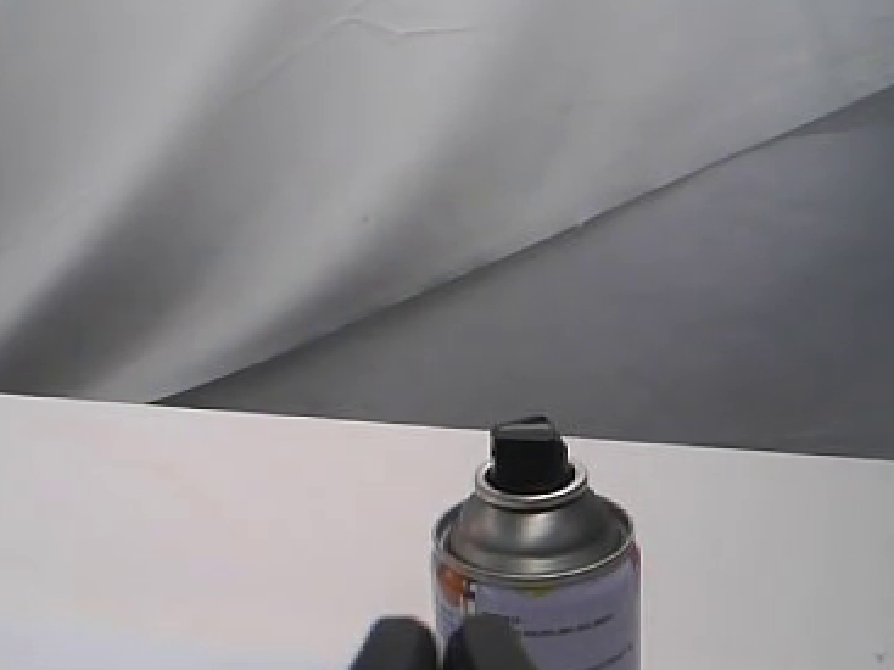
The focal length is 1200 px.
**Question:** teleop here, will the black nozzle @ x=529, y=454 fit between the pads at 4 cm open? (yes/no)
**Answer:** yes

